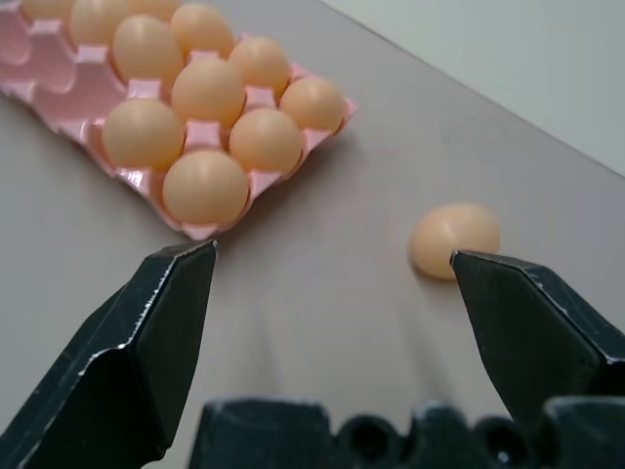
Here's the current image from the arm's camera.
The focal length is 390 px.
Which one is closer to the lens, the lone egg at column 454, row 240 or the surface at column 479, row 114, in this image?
The lone egg at column 454, row 240.

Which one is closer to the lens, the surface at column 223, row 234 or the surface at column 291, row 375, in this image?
The surface at column 291, row 375.

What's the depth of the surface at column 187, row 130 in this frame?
207mm.

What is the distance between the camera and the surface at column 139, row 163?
190mm.

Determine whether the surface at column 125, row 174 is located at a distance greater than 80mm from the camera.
Yes.

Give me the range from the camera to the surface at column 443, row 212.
201mm.

